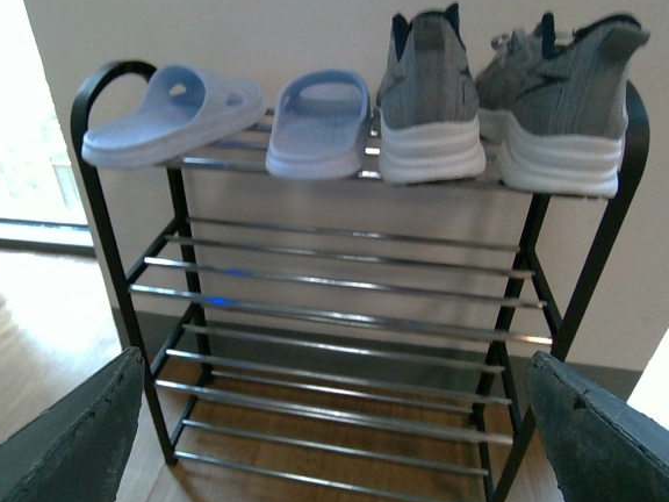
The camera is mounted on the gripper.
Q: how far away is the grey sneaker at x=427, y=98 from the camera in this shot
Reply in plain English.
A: Close to 0.332 m.
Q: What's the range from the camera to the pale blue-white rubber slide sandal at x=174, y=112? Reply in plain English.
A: About 0.449 m.
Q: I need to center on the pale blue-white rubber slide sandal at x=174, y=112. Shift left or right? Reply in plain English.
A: Left, I think.
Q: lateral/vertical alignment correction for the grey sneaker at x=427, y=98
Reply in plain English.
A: 0.085 m to the right and 0.004 m up, roughly.
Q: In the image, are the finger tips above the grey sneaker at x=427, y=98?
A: No.
